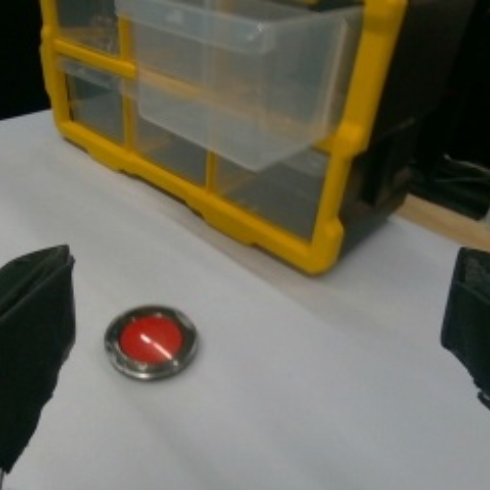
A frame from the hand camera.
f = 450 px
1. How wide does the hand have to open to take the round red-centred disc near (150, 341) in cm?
4.1 cm
